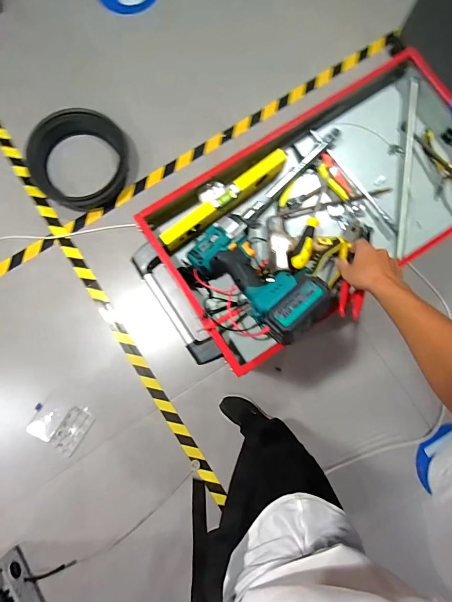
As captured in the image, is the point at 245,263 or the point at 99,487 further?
the point at 99,487

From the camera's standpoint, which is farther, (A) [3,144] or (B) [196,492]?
(A) [3,144]

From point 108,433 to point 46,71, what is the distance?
4.946 feet

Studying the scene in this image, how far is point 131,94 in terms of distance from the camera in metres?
1.58

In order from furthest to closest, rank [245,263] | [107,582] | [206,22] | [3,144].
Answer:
[206,22] > [3,144] > [107,582] > [245,263]

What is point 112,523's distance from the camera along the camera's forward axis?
120.8 cm

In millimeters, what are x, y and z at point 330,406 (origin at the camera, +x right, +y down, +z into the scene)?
(398, 403, 1277)

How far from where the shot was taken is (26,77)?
142.8cm

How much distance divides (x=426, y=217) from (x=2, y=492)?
169.7cm

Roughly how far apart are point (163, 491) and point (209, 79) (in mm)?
1775

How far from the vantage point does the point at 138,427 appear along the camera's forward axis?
126.5 cm

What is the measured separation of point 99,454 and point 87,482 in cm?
10.6

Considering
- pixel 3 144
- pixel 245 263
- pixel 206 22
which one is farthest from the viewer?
pixel 206 22

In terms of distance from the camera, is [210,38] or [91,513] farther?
[210,38]

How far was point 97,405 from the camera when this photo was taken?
127.1 cm

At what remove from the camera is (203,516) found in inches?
27.73

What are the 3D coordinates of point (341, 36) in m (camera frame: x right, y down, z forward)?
(0.523, -1.200, 1.559)

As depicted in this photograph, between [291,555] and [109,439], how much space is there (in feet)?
3.31

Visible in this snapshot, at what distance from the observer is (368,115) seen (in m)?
0.72

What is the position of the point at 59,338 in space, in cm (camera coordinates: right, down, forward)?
(-65.2, 14.9, 133.0)

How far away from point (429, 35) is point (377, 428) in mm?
1494

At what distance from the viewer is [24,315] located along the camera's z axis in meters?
1.35

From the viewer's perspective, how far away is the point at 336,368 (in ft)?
4.25
